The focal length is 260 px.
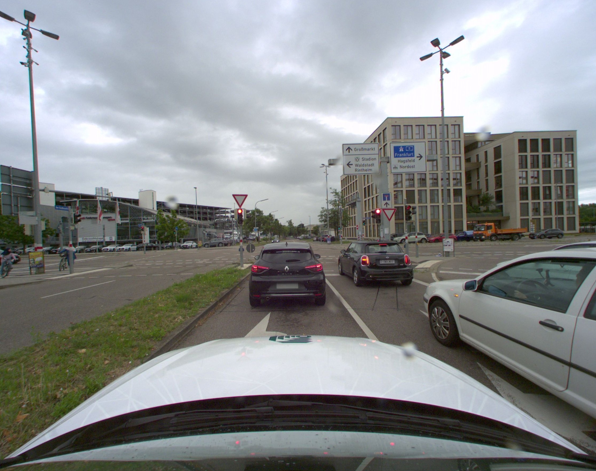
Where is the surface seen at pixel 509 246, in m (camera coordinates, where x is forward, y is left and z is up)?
(26.65, -20.95, -1.07)

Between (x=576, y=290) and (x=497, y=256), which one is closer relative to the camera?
(x=576, y=290)

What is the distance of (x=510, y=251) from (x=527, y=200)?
172 ft

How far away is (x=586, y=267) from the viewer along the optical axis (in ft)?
7.01

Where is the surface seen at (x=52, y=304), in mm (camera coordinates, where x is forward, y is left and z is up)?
(6254, 6264, -1739)

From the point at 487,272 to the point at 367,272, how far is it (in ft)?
15.3

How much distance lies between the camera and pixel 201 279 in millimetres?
8455

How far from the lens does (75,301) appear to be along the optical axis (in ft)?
21.7

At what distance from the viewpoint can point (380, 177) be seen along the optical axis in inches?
591

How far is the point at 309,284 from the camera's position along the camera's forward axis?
5427 mm

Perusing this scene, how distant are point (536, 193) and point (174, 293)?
3088 inches

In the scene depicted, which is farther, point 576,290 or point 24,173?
point 24,173

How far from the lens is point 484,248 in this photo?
25128 millimetres

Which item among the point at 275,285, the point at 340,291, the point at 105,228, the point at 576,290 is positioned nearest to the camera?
the point at 576,290

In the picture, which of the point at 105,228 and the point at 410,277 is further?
the point at 105,228

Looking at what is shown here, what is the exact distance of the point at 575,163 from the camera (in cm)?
6099

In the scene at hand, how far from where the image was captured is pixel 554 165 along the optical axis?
6046 centimetres

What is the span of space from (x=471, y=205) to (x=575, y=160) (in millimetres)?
22772

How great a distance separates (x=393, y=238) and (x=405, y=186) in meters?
24.5

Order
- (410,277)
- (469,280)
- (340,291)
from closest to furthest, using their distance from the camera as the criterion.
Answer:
(469,280) < (340,291) < (410,277)

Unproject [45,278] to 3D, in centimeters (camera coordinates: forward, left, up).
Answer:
(1171, 1208, -202)

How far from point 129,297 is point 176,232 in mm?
36239

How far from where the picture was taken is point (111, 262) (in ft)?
69.6
